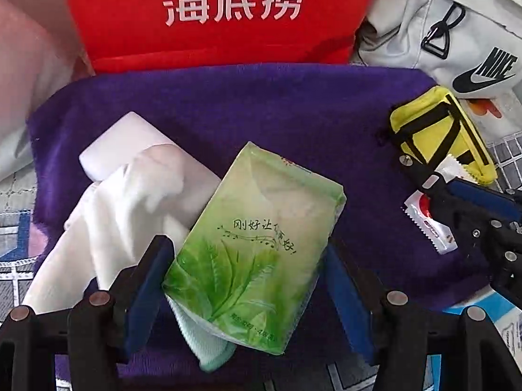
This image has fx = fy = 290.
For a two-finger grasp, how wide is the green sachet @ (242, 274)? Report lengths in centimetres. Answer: 5.1
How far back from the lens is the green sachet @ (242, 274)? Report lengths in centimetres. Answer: 10.1
